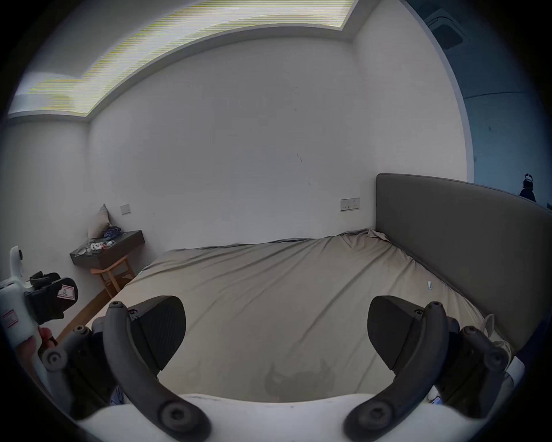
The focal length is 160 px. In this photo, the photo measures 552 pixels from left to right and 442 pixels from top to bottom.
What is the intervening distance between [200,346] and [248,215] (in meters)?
0.975

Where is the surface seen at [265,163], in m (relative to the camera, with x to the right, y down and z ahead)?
(-0.080, -0.428, 1.166)

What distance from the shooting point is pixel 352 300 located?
23.98 inches

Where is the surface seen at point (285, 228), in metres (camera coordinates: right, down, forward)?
(0.073, 0.053, 1.311)

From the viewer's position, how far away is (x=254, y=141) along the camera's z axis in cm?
111.6

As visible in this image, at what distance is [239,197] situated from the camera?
1237 mm

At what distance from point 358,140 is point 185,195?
4.895 feet

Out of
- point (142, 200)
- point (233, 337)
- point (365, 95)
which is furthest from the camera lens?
point (142, 200)

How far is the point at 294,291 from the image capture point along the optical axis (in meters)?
0.741

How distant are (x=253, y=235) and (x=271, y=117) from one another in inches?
37.08

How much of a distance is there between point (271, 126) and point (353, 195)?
845mm

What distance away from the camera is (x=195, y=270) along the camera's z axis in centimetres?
100.5

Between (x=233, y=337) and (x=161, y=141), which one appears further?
(x=161, y=141)

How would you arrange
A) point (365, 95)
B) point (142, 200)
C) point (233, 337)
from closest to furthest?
point (233, 337) < point (365, 95) < point (142, 200)

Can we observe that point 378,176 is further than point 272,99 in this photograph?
Yes

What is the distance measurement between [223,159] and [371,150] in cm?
119.5

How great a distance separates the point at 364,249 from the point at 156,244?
1847mm

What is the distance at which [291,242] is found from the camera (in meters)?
1.301

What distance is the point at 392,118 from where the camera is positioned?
1001 mm

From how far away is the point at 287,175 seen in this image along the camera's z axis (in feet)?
3.919

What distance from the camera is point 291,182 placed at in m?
1.209

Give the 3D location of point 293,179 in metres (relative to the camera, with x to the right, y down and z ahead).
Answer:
(0.136, -0.315, 1.204)

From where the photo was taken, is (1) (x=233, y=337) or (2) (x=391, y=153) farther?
(2) (x=391, y=153)
